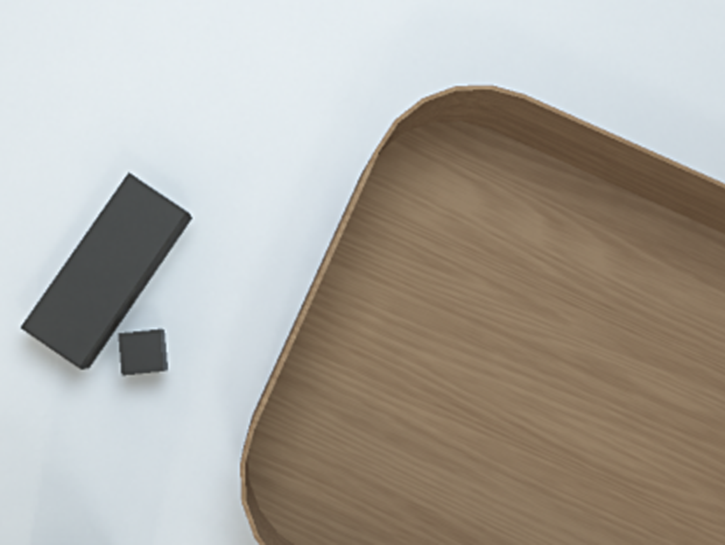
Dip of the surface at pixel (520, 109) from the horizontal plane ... 90°
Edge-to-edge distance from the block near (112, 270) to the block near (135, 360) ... 0.4 cm
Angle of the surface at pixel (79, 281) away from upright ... 90°
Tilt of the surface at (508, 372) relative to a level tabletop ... 0°
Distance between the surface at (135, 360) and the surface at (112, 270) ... 4.7 cm
